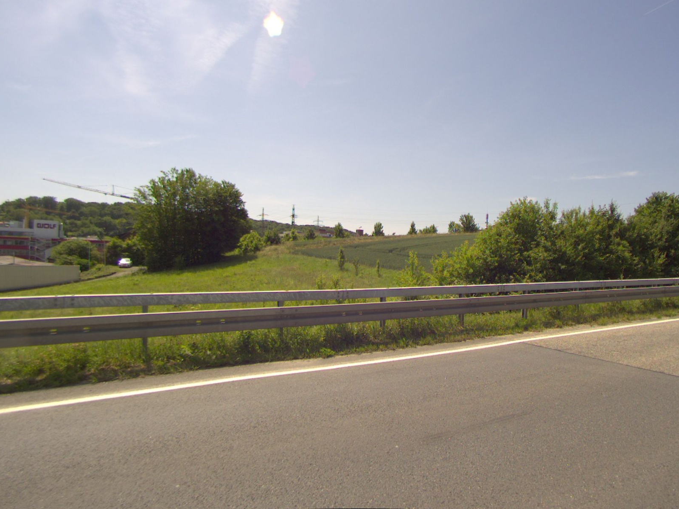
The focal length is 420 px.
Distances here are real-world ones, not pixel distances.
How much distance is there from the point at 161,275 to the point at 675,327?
6064 centimetres

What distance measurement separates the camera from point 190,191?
76210mm

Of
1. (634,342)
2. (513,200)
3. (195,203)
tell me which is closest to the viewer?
(634,342)

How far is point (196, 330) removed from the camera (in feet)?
19.6

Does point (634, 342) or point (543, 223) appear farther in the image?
point (543, 223)

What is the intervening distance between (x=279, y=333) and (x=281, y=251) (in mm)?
68597

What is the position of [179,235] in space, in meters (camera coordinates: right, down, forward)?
(-26.79, -3.04, 71.70)

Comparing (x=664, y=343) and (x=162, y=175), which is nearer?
(x=664, y=343)

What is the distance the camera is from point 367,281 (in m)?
43.5

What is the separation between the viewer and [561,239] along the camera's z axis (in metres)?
25.8

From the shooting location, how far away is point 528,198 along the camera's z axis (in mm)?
27438

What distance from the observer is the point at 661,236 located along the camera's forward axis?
30757 mm

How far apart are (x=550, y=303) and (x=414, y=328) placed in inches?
153

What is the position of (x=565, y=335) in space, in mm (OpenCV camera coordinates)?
(4458, 1540, 8029)

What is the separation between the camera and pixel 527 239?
27.9 m

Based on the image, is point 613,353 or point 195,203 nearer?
point 613,353

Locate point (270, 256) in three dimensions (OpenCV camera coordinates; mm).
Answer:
(-11374, 285, 69739)

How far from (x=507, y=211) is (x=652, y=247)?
12.6 metres

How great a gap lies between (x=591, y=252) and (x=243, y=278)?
38490 mm

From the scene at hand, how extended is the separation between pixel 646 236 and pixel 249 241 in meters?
63.4

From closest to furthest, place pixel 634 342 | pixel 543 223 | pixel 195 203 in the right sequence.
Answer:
1. pixel 634 342
2. pixel 543 223
3. pixel 195 203

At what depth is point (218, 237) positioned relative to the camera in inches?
2900

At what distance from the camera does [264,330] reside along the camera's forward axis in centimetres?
680
